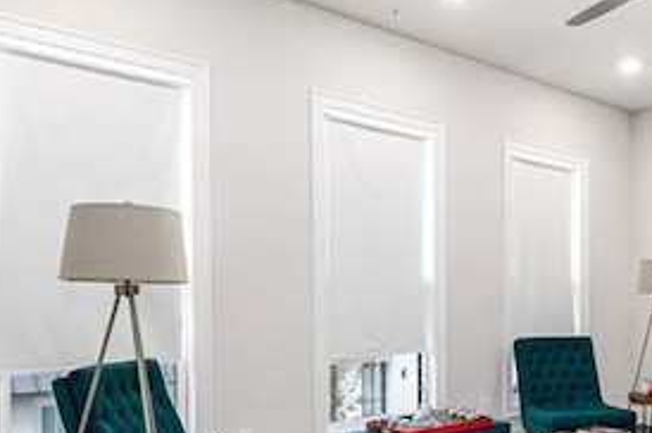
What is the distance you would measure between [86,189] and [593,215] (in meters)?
4.16

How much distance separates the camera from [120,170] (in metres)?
3.89

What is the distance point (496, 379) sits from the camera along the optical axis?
4924 mm

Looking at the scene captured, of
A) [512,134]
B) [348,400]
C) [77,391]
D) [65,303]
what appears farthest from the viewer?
[512,134]

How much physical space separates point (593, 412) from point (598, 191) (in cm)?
250

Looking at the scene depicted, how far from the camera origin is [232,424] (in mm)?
3895

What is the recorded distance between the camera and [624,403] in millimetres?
5665

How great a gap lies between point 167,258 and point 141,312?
130cm

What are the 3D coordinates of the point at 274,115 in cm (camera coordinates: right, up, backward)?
(-25, 59, -432)

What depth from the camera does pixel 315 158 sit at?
439cm

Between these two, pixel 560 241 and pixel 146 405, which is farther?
pixel 560 241

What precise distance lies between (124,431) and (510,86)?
3.91 metres

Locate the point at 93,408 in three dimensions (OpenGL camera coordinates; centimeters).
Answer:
(-94, -83, -300)

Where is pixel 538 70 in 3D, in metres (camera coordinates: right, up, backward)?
(1.78, 1.21, -5.30)

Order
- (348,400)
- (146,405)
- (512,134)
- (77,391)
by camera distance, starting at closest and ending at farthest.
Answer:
(146,405), (77,391), (348,400), (512,134)

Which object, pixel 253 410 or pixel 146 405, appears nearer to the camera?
pixel 146 405

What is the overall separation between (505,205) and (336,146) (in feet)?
5.11

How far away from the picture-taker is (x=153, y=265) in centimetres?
257

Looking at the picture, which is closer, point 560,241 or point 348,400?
point 348,400

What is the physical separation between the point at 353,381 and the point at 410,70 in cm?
228

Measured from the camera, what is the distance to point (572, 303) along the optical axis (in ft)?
18.2

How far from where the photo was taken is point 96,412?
3.01 meters

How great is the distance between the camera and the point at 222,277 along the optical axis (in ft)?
13.2
